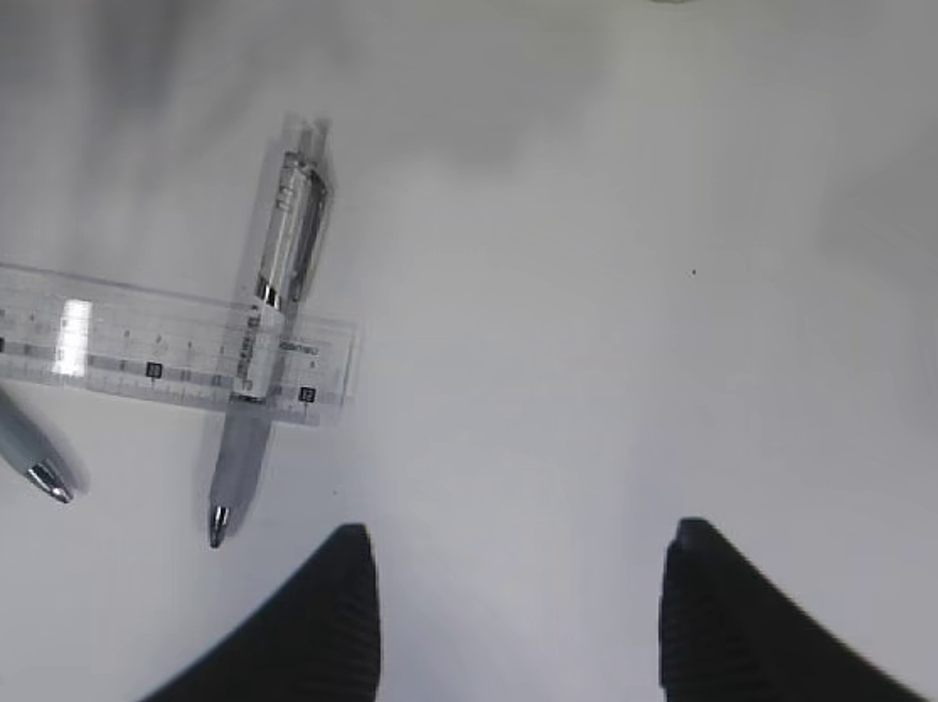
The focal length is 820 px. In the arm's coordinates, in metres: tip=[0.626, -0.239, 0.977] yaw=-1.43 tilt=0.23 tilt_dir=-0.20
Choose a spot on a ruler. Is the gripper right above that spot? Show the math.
Ruler: pixel (63, 329)
Going straight down, the gripper lands at: (467, 338)
Offset right in the image ≈ -0.134 m
Offset up in the image ≈ 0.006 m
Image right, in the arm's axes = (cos(yaw), sin(yaw)) = (cos(-1.43), sin(-1.43)) = (0.140, -0.990)
Image up, in the arm's axes = (-sin(yaw), cos(yaw)) = (0.990, 0.140)
Move = offset right × image right + offset up × image up = -0.134 × (0.140, -0.990) + 0.006 × (0.990, 0.140) = (-0.013, 0.134) m
Goal = tip + move = (0.626, -0.239) + (-0.013, 0.134) = (0.613, -0.105) m
Distance to move = √((-0.013)² + 0.134²) = 0.135 m
Lined up (within 0.02 m)? 0.135 ≥ 0.02, so no
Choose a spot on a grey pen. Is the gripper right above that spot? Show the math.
Grey pen: pixel (10, 433)
Going straight down, the gripper lands at: (467, 338)
Offset right in the image ≈ -0.152 m
Offset up in the image ≈ -0.028 m
Image right, in the arm's axes = (cos(yaw), sin(yaw)) = (cos(-1.43), sin(-1.43)) = (0.140, -0.990)
Image up, in the arm's axes = (-sin(yaw), cos(yaw)) = (0.990, 0.140)
Move = offset right × image right + offset up × image up = -0.152 × (0.140, -0.990) + (-0.028) × (0.990, 0.140) = (-0.049, 0.147) m
Goal = tip + move = (0.626, -0.239) + (-0.049, 0.147) = (0.577, -0.092) m
Distance to move = √((-0.049)² + 0.147²) = 0.155 m
Lined up (within 0.02 m)? 0.155 ≥ 0.02, so no
